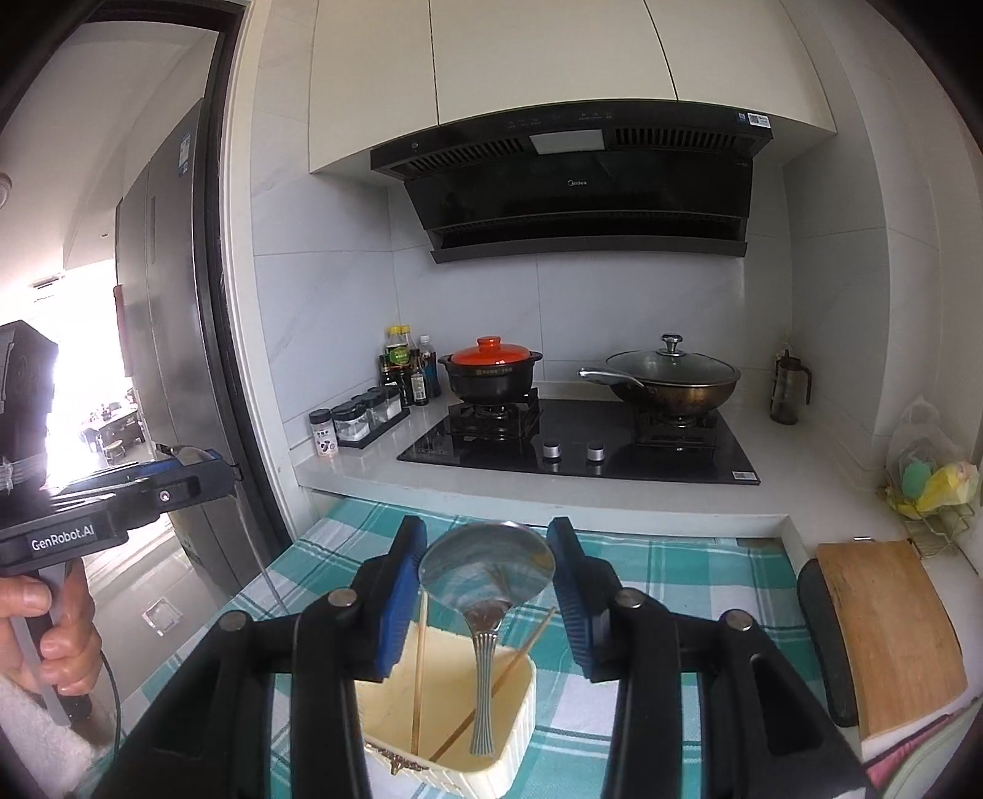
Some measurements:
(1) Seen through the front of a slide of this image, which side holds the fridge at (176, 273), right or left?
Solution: left
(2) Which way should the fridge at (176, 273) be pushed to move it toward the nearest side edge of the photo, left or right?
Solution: left
